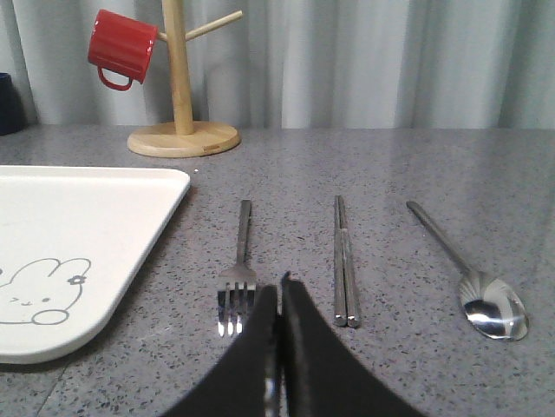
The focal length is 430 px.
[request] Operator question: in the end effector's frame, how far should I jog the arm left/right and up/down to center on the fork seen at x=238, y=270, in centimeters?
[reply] 2.8 centimeters left, 7.2 centimeters down
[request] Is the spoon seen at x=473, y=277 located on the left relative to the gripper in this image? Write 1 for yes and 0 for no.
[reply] 0
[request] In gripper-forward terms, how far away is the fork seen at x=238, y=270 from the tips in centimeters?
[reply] Roughly 14.9 centimeters
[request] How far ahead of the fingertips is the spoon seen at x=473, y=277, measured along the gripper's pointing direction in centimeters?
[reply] Roughly 15.1 centimeters
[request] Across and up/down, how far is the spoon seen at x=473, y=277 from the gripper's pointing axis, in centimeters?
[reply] 12.7 centimeters right, 7.8 centimeters down
